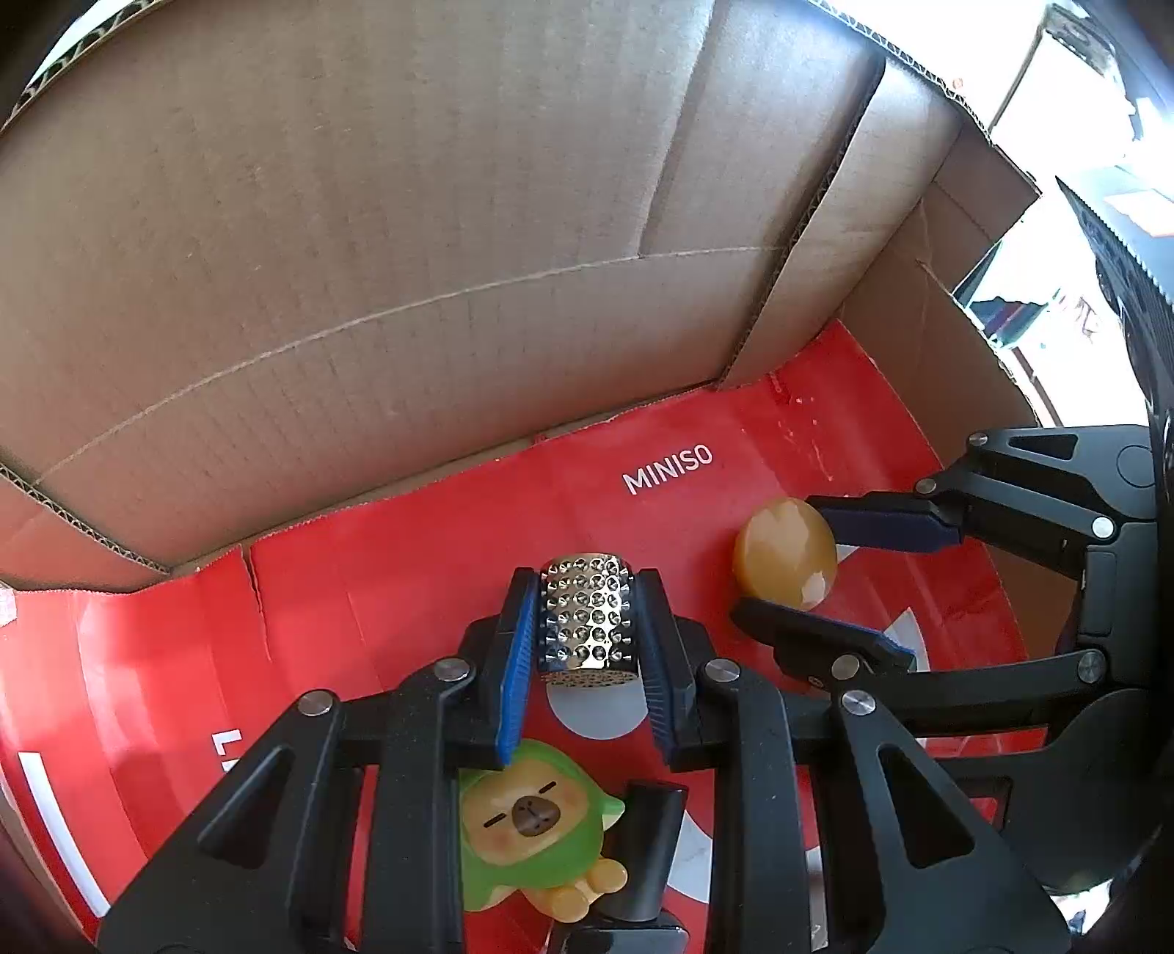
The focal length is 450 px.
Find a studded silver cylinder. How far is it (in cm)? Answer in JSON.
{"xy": [588, 634], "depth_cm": 9.9}
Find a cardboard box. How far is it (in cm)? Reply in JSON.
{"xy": [315, 256], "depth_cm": 5.7}
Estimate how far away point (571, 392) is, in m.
0.130
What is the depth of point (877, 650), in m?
0.085
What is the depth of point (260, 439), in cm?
8.4
